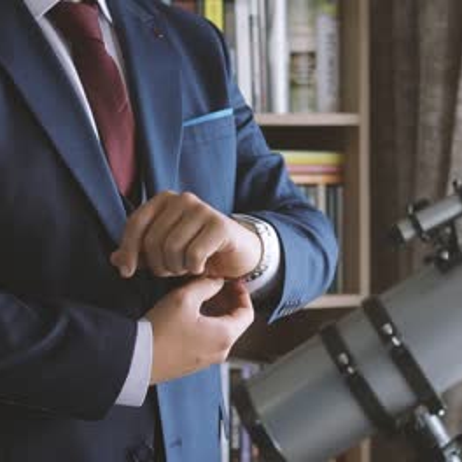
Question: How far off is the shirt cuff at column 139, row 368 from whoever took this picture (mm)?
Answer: The depth is 1535 mm.

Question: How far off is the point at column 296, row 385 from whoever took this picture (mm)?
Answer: The depth is 1552 mm.

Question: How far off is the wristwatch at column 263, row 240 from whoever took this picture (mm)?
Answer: The depth is 1632 mm.

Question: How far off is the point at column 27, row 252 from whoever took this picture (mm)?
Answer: The depth is 1595 mm.

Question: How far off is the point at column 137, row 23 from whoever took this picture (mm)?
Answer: The depth is 1784 mm.

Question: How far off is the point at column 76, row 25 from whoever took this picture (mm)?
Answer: The depth is 1686 mm.

